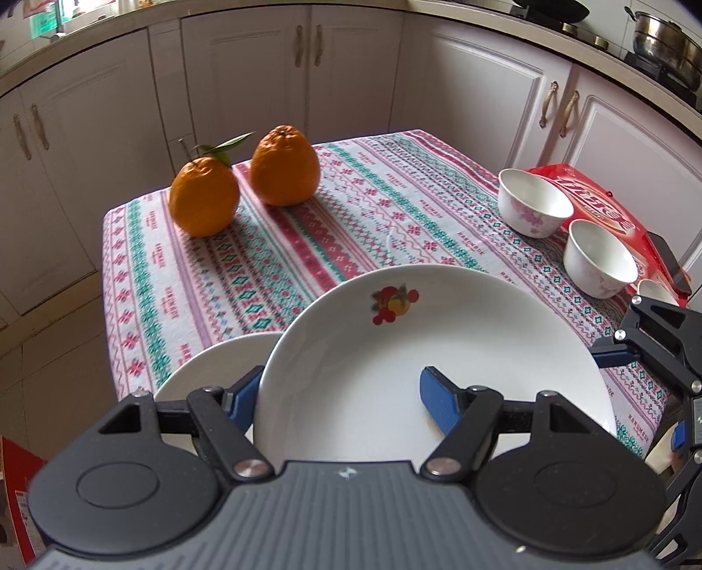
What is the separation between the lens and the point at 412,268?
17.0cm

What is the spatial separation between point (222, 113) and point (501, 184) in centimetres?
81.4

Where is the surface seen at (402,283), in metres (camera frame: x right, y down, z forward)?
(0.028, -0.006, 0.170)

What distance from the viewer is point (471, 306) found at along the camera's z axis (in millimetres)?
171

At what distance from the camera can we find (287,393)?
13.1 cm

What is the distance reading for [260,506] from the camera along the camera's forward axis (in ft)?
0.159

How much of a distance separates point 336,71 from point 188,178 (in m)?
0.892

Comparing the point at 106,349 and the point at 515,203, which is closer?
the point at 515,203

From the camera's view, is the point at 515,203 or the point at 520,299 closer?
the point at 520,299

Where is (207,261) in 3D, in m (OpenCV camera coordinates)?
(-0.139, -0.034, 0.303)

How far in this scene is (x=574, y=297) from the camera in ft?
1.032

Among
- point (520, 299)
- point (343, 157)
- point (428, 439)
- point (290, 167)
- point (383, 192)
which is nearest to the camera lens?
point (428, 439)

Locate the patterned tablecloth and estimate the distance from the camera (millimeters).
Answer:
(351,211), 370 millimeters

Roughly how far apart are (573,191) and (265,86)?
861 millimetres

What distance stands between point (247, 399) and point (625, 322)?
20.9 cm

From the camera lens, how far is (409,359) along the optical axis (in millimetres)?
162

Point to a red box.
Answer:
(592, 197)

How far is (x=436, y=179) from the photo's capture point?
1.439 feet

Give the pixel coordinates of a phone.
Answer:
(669, 263)

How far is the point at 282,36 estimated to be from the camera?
0.713 meters
